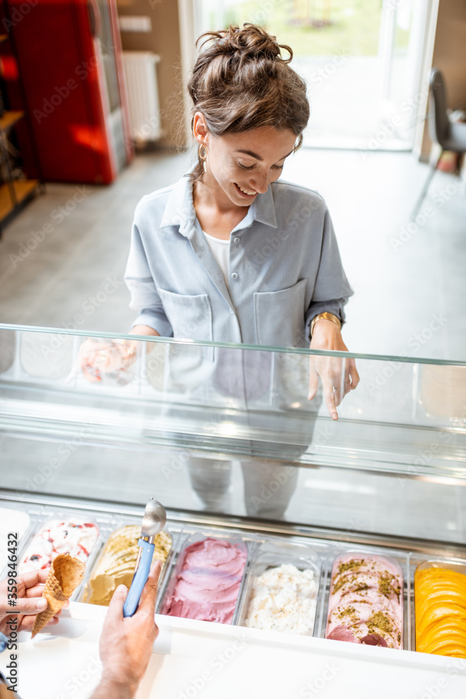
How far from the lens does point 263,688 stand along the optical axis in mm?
1107

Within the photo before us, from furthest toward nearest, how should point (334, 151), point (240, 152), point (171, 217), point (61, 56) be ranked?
1. point (334, 151)
2. point (61, 56)
3. point (171, 217)
4. point (240, 152)

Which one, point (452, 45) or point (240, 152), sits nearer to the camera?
point (240, 152)

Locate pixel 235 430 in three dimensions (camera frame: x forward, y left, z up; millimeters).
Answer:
(1447, -6, -193)

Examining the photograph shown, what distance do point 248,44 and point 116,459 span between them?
2063 mm

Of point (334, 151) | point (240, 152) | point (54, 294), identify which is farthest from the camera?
point (334, 151)

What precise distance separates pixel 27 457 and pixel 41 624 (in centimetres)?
178

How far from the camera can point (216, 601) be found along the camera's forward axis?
1516mm

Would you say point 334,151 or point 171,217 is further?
point 334,151

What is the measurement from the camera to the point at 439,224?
16.6 feet

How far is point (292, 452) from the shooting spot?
4.68ft

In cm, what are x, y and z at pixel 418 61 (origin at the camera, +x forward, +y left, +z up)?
(594, -182, 282)

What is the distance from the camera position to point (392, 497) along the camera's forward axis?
8.58 ft

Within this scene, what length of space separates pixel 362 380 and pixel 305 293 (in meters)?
0.36

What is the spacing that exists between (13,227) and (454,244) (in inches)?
143

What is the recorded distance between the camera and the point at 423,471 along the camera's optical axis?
4.39 ft

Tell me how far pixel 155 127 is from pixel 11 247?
8.29ft

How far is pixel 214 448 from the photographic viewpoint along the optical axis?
143cm

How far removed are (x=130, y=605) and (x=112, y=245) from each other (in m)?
4.07

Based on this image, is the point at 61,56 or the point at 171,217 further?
the point at 61,56

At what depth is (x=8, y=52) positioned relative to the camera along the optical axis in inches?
207

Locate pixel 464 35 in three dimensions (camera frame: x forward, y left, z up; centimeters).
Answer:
(547, -209, 284)

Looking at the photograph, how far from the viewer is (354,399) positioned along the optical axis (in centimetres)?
139
